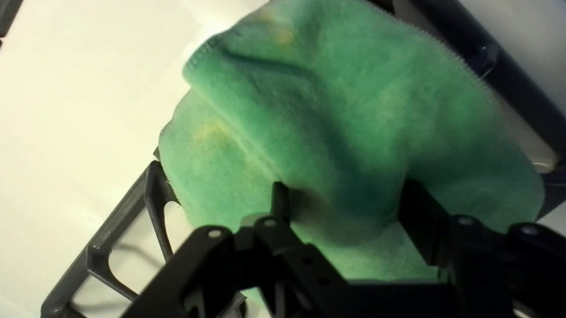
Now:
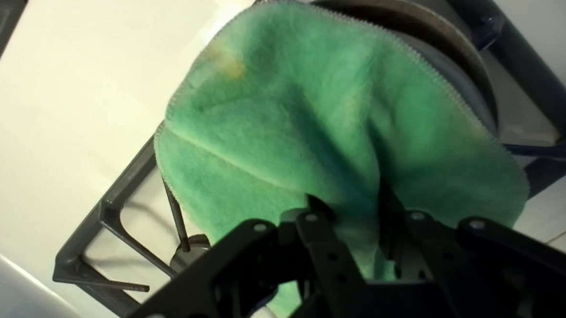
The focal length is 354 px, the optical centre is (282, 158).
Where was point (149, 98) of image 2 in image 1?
[136, 138]
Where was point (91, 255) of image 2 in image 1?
[80, 301]
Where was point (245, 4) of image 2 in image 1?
hidden
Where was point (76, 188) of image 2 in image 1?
[61, 234]
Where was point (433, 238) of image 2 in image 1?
on the gripper
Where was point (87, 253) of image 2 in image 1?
[75, 300]
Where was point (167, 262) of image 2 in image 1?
hidden
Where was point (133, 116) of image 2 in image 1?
[119, 157]
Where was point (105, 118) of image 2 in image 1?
[89, 161]
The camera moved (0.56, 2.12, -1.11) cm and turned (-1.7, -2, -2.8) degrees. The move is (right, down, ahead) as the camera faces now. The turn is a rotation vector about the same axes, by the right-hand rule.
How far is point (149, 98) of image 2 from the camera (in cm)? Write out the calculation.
Match in image 1: (136, 138)
Lens distortion: small
Corrected for the turn = (136, 138) rotated by (1.7, 2, 2.8) degrees = (151, 121)
Disparity in y = 121 − 98 = 23 px
Pixels from centre = 121 − 158 = -37 px
Depth = (focal length × move down − pixels from centre × move ahead) ÷ disparity = (354 × 2.12 − (-37) × (-1.11)) ÷ 23 = (750.48 − 41.07) ÷ 23 = 709.41 ÷ 23 = 30.8 cm
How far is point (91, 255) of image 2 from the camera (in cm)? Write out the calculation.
Match in image 1: (80, 301)
Lens distortion: small
Corrected for the turn = (80, 301) rotated by (1.7, 2, 2.8) degrees = (92, 277)
Disparity in y = 277 − 255 = 22 px
Pixels from centre = 277 − 158 = 119 px
Depth = (focal length × move down − pixels from centre × move ahead) ÷ disparity = (354 × 2.12 − 119 × (-1.11)) ÷ 22 = (750.48 − (-132.09)) ÷ 22 = 882.57 ÷ 22 = 40.1 cm
